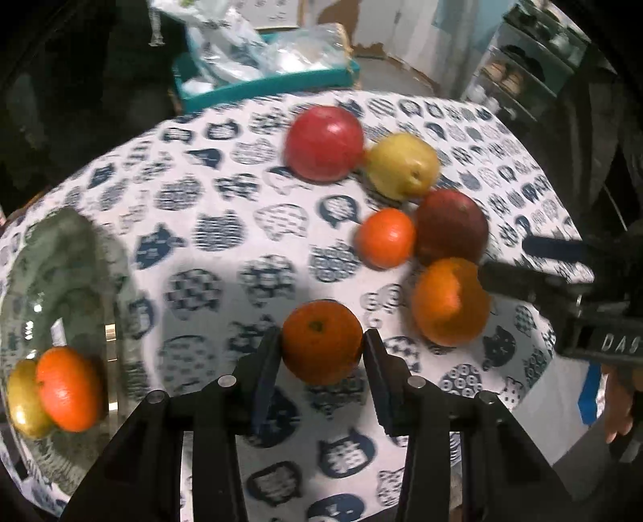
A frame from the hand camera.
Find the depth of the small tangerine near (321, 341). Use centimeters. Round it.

around 11cm

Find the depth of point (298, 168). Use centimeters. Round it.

around 20cm

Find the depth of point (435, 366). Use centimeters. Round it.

around 16cm

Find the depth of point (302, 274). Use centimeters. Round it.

around 18cm

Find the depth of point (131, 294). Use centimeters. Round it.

around 14cm

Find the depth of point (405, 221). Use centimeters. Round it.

around 17cm

